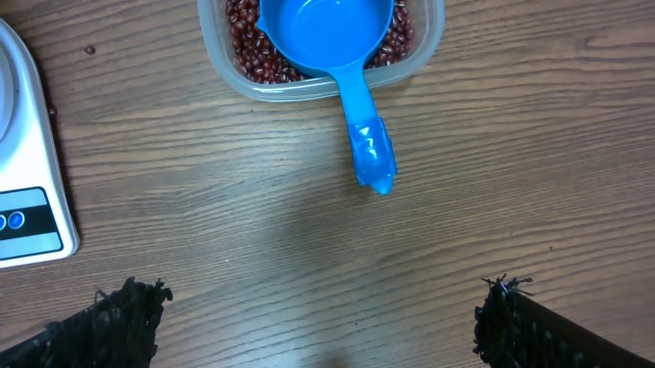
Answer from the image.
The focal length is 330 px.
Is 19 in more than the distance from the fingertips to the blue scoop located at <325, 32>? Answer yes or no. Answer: yes
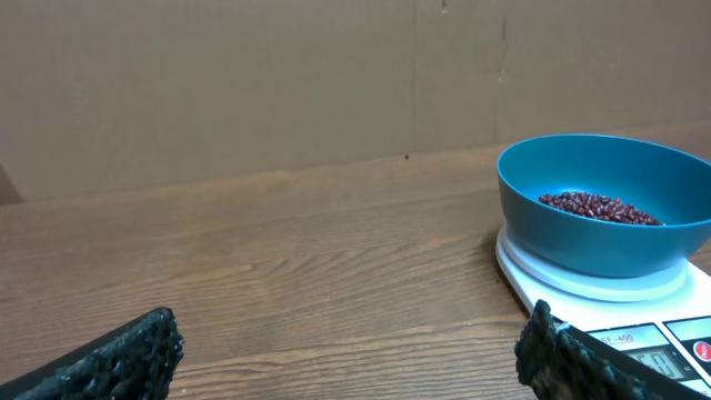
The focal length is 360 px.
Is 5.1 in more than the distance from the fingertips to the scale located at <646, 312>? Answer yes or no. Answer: no
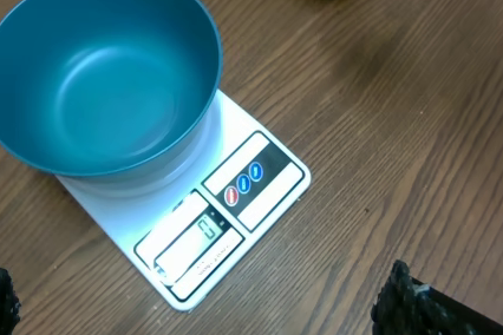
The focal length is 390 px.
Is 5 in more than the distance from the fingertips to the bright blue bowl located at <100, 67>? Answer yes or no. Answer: no
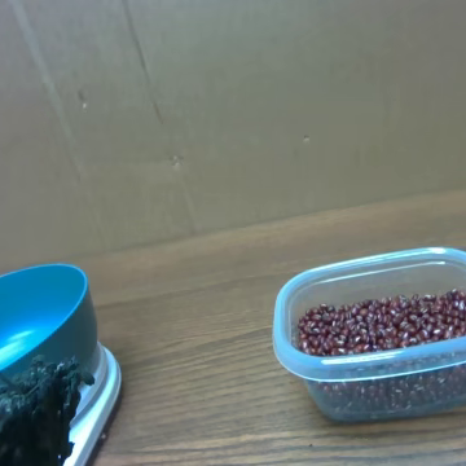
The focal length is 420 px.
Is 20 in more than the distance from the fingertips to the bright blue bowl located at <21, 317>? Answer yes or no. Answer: yes
